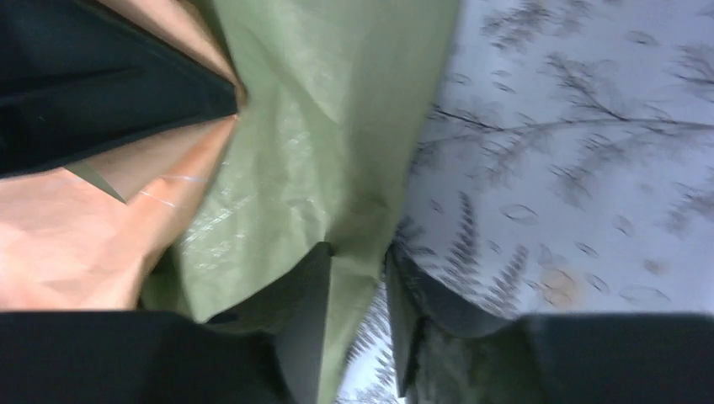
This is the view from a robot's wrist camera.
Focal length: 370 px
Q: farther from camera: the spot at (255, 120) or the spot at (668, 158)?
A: the spot at (255, 120)
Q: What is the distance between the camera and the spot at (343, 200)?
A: approximately 14.8 cm
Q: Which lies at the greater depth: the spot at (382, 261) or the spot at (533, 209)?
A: the spot at (382, 261)
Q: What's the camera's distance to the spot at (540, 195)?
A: approximately 12.3 cm
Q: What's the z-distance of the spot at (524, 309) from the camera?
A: approximately 13.4 cm
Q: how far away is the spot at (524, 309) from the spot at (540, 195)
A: approximately 4.3 cm
